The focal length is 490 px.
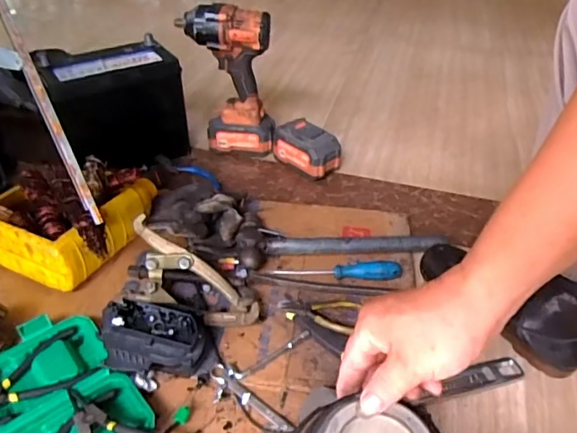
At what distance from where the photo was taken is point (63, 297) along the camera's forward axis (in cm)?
70.4

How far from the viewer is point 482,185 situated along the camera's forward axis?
38.08 inches

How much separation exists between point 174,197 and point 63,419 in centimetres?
40.0

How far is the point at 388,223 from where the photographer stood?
84.8 centimetres

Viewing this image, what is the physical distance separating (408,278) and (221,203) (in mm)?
312

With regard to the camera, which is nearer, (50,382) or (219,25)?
(50,382)

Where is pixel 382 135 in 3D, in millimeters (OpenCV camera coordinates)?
(212, -184, 1106)

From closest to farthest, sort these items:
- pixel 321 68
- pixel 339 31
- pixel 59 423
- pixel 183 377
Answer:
pixel 59 423 < pixel 183 377 < pixel 321 68 < pixel 339 31

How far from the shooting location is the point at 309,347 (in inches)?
25.49

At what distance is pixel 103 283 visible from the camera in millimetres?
727

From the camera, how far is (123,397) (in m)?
0.572

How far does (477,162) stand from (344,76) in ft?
1.576

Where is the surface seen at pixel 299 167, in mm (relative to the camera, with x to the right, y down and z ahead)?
(22, -98, 974)

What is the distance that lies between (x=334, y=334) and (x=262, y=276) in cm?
14.7

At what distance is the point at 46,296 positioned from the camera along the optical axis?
702 millimetres

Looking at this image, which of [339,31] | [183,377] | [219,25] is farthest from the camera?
[339,31]

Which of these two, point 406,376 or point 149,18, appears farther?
point 149,18

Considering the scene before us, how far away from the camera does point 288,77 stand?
4.451 feet

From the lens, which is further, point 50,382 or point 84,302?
point 84,302

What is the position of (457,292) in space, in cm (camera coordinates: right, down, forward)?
(10.9, 4.9, 31.4)

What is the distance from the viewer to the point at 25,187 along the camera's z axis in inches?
28.46

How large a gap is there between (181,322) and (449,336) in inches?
14.41

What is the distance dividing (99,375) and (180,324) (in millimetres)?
112
